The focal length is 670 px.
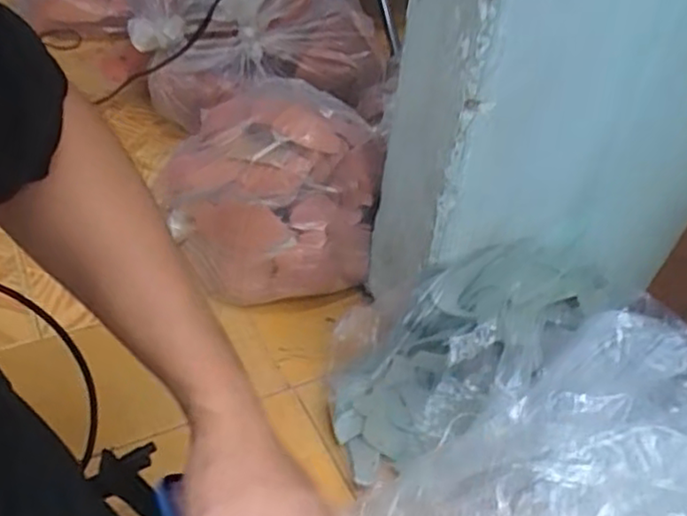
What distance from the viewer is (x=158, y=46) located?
3.056 ft

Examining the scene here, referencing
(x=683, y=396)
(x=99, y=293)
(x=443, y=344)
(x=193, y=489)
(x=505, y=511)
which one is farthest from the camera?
(x=443, y=344)

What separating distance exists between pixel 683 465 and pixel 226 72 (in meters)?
0.76

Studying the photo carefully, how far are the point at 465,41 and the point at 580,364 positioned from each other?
30.0cm

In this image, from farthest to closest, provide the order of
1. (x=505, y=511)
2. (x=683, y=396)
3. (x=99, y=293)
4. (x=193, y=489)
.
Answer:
(x=683, y=396) → (x=505, y=511) → (x=99, y=293) → (x=193, y=489)

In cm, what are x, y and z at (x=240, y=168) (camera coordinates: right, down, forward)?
(-10.8, -9.4, 69.8)

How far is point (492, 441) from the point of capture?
0.54m

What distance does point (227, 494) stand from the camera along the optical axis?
333 mm

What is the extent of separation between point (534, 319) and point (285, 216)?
0.27m

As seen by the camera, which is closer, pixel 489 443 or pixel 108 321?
pixel 108 321

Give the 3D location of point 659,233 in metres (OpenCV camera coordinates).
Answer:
(0.369, -0.029, 0.796)

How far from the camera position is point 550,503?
498mm

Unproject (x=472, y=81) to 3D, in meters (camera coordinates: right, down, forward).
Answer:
(0.104, -0.143, 0.547)

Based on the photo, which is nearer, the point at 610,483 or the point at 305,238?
the point at 610,483

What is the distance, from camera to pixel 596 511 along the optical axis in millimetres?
493

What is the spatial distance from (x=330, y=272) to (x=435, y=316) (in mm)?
133

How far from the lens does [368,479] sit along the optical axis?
2.096 feet

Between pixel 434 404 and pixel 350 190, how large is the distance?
0.25 meters

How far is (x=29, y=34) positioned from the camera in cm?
33.4

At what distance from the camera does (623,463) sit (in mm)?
498

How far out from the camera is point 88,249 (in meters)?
0.35

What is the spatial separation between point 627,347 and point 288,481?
1.196 feet

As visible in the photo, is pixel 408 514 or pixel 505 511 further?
pixel 408 514
